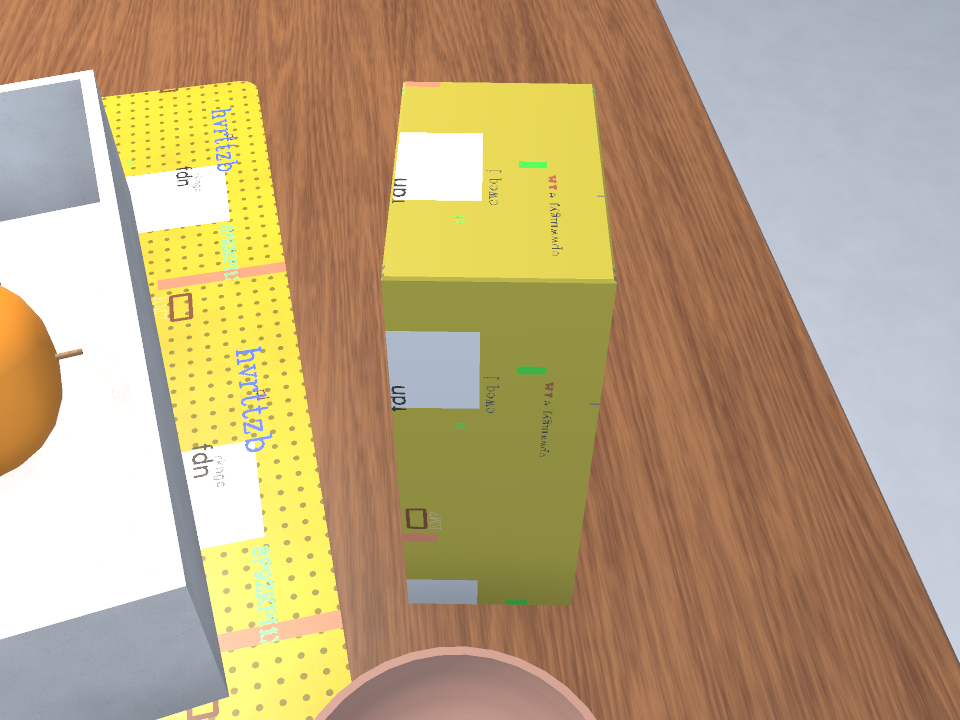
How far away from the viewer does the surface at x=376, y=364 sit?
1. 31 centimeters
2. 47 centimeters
2

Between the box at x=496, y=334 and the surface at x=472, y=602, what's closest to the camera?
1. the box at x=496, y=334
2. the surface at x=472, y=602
1

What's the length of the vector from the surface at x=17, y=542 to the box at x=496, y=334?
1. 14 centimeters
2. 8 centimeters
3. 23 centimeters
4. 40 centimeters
3

